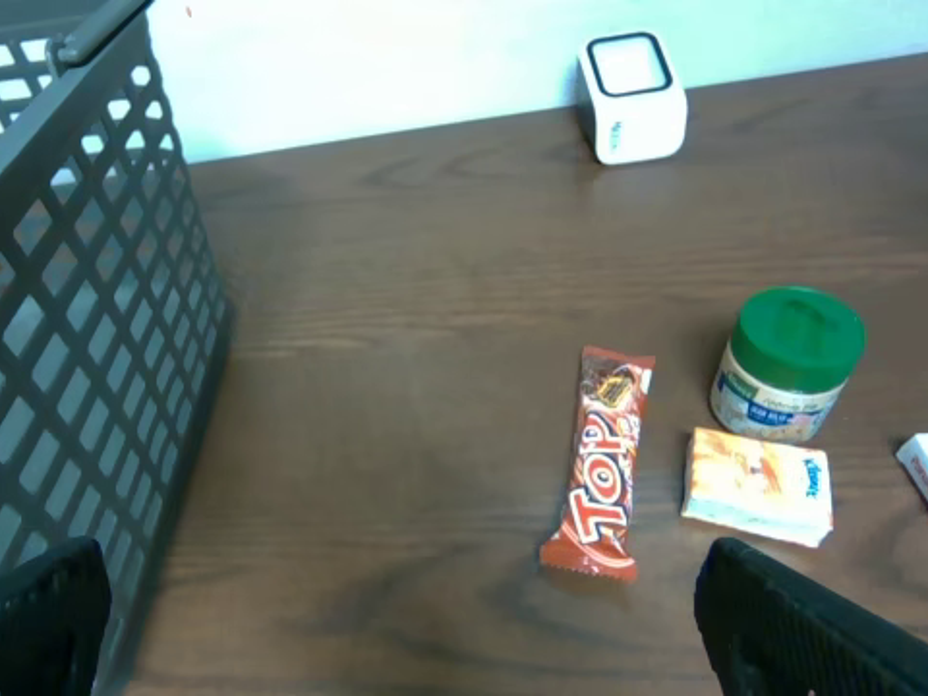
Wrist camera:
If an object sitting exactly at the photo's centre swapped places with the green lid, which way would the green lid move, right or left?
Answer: Left
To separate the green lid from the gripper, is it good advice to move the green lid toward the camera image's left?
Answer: No
